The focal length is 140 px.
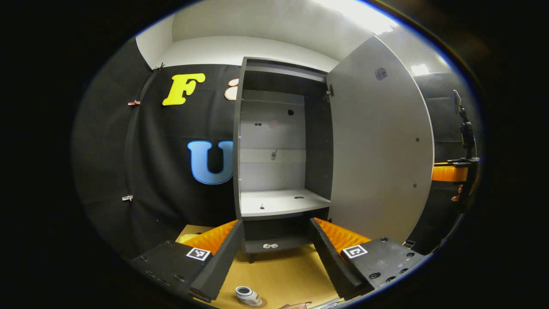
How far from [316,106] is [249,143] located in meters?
0.403

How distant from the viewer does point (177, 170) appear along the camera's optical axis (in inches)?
28.25

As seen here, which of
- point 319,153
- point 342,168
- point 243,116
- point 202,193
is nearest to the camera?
point 342,168

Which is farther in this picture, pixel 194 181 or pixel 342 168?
pixel 194 181

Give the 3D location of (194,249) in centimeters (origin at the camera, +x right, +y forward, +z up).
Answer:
(-5.8, 6.5, -7.7)

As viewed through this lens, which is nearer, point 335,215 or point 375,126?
point 375,126

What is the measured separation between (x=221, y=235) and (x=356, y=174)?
0.404 metres

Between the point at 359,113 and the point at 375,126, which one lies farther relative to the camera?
the point at 359,113

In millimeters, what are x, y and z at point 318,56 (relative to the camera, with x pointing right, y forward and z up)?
(607, 1324, 1549)

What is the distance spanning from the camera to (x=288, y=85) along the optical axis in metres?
0.588

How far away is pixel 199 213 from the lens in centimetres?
75.5

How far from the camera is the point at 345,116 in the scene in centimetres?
40.8

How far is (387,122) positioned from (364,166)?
0.159m

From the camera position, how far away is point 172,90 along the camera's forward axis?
0.687 metres

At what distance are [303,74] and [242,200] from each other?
651mm

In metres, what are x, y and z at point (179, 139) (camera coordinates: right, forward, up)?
(-0.600, 0.724, 0.125)

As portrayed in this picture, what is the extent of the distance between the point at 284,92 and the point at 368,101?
518mm

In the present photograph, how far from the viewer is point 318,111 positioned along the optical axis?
1.988ft

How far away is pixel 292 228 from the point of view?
61.5 centimetres

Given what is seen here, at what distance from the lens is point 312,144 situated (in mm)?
675

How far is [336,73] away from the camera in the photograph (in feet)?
1.335

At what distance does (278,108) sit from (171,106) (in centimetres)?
73.5

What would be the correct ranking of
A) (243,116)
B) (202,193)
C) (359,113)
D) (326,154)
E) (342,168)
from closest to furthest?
1. (359,113)
2. (342,168)
3. (326,154)
4. (243,116)
5. (202,193)
